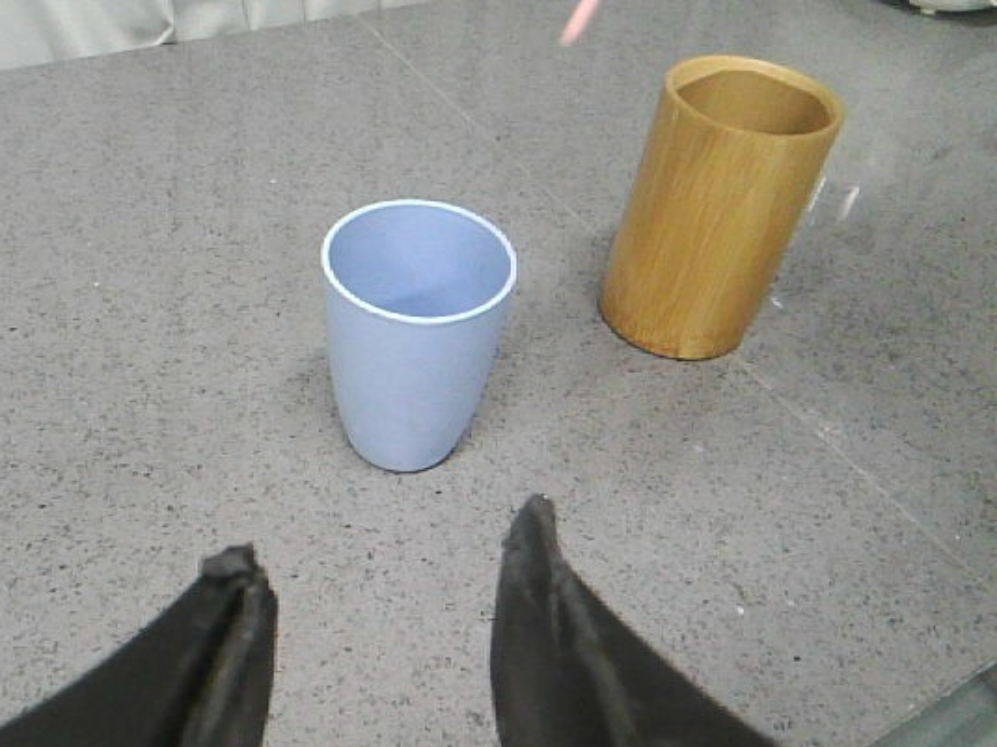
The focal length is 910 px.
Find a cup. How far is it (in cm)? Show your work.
Position in the image: (420, 271)
Endpoints: (418, 200), (418, 470)
Span in pixels = 470 - 200 = 270 px
True span ~ 12.0 cm
Distance = focal length * true span / span in pixels = 910 * 12.0 / 270 = 40.4 cm
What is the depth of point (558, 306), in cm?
51.6
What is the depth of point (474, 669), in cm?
35.8
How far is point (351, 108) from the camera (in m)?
0.66
